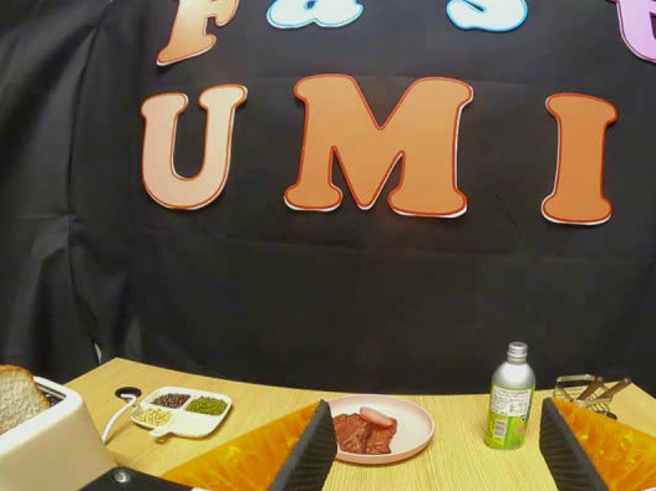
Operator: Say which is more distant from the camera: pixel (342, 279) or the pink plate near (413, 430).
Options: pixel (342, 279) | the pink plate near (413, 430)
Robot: pixel (342, 279)
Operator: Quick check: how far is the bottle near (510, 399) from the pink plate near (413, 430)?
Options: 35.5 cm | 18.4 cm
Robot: 18.4 cm
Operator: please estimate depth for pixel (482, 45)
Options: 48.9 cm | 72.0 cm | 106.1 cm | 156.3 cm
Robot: 72.0 cm
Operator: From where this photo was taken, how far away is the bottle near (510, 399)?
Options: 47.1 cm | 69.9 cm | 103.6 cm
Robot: 47.1 cm
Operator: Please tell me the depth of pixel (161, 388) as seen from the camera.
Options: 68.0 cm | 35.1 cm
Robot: 68.0 cm
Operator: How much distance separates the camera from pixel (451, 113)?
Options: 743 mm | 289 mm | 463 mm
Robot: 743 mm
